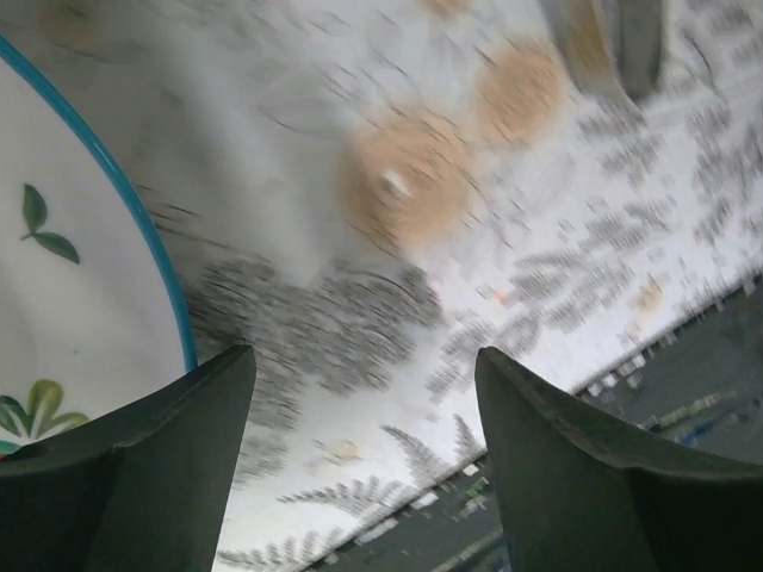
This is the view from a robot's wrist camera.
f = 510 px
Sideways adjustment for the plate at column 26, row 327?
Roughly 8.6 cm to the left.

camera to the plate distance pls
Close to 12.9 cm.

